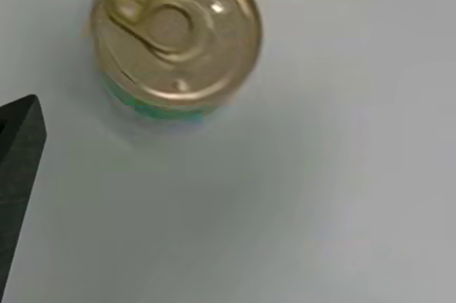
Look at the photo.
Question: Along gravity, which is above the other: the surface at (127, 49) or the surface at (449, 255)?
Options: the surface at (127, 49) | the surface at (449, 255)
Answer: the surface at (127, 49)

